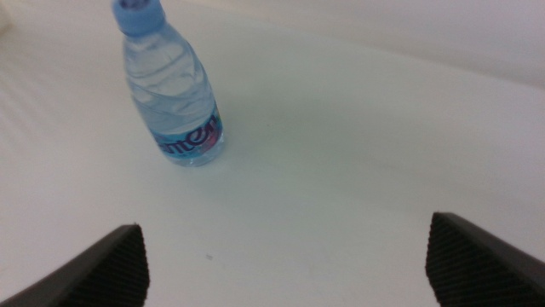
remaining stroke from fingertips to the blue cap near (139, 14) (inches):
6.8
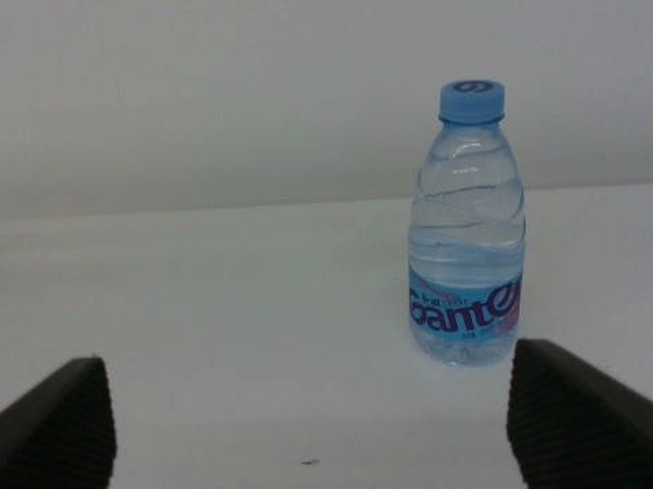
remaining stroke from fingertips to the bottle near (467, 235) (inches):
8.3
